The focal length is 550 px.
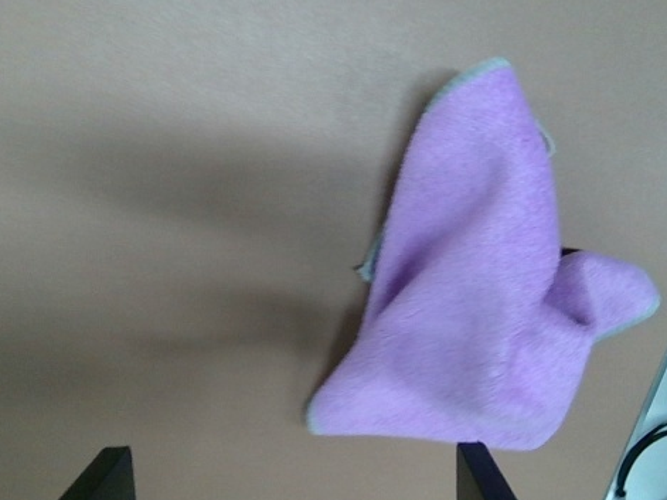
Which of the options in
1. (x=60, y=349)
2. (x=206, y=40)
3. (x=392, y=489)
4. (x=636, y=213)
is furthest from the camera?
(x=392, y=489)

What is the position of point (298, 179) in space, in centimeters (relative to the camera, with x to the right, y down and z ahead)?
(-1.8, -3.5, 27.2)

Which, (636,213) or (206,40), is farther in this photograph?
(636,213)

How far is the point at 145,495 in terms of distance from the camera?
0.989 ft

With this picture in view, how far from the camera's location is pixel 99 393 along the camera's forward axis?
0.284m

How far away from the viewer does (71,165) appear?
25.5cm

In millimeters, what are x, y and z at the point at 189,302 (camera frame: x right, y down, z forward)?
(-73, 27, 278)

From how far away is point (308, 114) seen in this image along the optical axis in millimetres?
265

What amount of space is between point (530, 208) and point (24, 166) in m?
0.226

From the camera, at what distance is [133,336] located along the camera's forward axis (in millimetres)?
279

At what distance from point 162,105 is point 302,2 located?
3.16 inches

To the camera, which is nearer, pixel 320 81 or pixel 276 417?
pixel 320 81

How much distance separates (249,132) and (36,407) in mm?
179

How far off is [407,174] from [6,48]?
0.612 feet

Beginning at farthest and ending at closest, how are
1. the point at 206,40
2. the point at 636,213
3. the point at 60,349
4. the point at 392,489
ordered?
the point at 392,489
the point at 636,213
the point at 60,349
the point at 206,40

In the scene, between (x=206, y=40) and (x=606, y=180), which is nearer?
(x=206, y=40)

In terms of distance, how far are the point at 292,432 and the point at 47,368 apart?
0.132 meters

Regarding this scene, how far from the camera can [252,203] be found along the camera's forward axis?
271mm

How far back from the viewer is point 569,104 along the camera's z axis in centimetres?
28.1

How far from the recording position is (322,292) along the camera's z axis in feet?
0.948

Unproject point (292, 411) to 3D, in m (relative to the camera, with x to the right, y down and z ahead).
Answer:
(-0.023, 0.089, 0.302)

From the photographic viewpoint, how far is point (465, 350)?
25.5cm

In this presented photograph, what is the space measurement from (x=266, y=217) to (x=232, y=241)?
0.021 m
